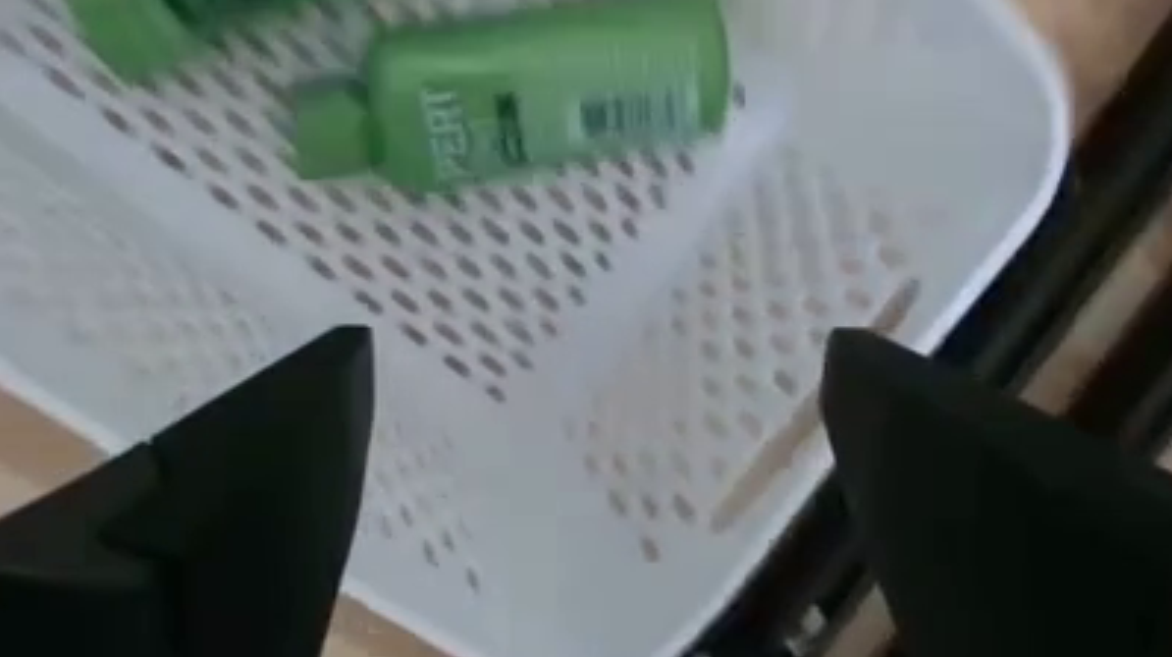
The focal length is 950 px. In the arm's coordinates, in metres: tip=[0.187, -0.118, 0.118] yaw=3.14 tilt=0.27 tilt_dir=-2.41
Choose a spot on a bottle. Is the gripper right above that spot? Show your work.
Bottle: pixel (499, 95)
Going straight down, the gripper lands at: (460, 202)
Offset right in the image ≈ 0.008 m
Offset up in the image ≈ 0.024 m
Image right, in the arm's axes = (cos(yaw), sin(yaw)) = (cos(3.14), sin(3.14)) = (-1.000, 0.002)
Image up, in the arm's axes = (-sin(yaw), cos(yaw)) = (-0.002, -1.000)
Move = offset right * image right + offset up * image up = 0.008 * (-1.000, 0.002) + 0.024 * (-0.002, -1.000) = (-0.008, -0.024) m
New position = tip + move = (0.187, -0.118) + (-0.008, -0.024) = (0.179, -0.142) m
Distance to move = sqrt((-0.008)^2 + (-0.024)^2) = 0.025 m
Lined up (within 0.02 m)? 0.025 >= 0.02, so no
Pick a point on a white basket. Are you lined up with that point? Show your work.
White basket: pixel (69, 216)
Going straight down, the gripper lands at: (460, 202)
Offset right in the image ≈ -0.082 m
Offset up in the image ≈ 0.000 m
Image right, in the arm's axes = (cos(yaw), sin(yaw)) = (cos(3.14), sin(3.14)) = (-1.000, 0.002)
Image up, in the arm's axes = (-sin(yaw), cos(yaw)) = (-0.002, -1.000)
Move = offset right * image right + offset up * image up = -0.082 * (-1.000, 0.002) + 0.000 * (-0.002, -1.000) = (0.082, 0.000) m
New position = tip + move = (0.187, -0.118) + (0.082, 0.000) = (0.269, -0.118) m
Distance to move = sqrt(0.082^2 + 0.000^2) = 0.082 m
Lined up (within 0.02 m)? 0.082 >= 0.02, so no
